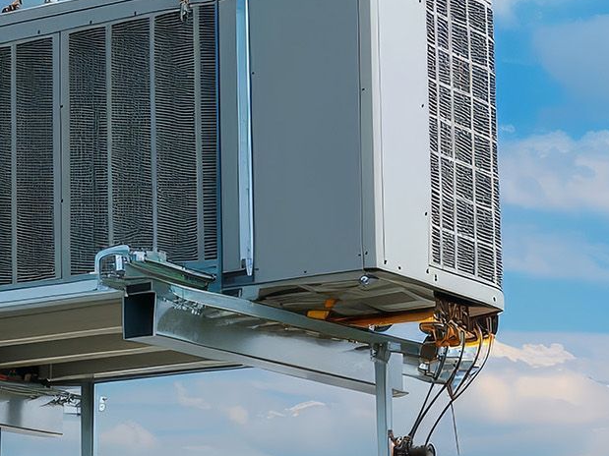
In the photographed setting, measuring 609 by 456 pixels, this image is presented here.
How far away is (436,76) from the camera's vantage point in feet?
41.3

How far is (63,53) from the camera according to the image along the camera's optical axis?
42.9 feet

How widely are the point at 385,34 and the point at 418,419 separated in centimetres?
280

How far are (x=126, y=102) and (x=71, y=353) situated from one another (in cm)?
285

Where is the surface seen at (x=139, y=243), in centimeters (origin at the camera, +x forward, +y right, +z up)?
(1267, -114, -11)

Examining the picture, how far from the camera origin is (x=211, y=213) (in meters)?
12.5

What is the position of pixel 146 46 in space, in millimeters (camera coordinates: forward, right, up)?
(12793, -1108, 1274)

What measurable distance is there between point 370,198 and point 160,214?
1577 millimetres

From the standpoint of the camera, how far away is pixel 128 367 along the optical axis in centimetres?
1529

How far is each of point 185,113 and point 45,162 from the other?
1.18m

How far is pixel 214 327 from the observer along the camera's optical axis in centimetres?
1261

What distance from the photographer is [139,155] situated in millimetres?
12697

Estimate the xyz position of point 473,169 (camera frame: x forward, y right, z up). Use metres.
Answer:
(12.91, 1.17, 0.41)

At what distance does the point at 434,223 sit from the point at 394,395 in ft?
5.29

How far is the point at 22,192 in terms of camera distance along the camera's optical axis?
1314 cm

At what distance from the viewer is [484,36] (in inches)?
522

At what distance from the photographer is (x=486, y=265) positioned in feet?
42.6

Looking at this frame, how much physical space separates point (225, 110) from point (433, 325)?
85.6 inches
